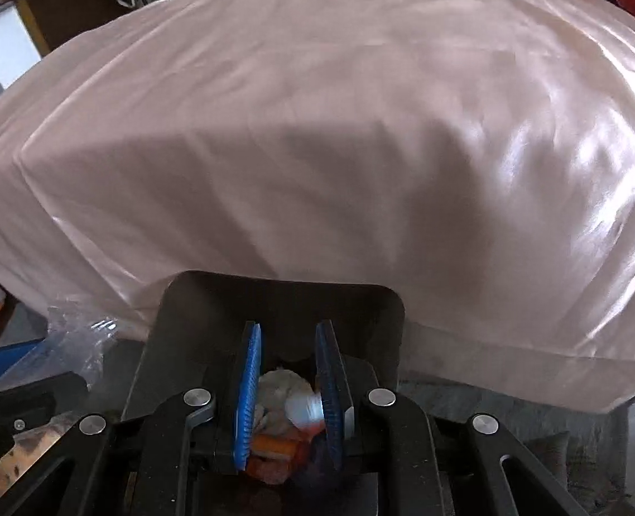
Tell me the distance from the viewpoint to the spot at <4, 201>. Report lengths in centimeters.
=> About 20.6cm
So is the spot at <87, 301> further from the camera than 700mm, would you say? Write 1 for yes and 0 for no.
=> 0
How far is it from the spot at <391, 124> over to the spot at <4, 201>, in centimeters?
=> About 31.4cm
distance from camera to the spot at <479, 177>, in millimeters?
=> About 122mm
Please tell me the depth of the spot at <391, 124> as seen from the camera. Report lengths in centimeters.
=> About 11.8cm
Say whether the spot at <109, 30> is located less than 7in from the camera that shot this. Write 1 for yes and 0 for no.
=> 0
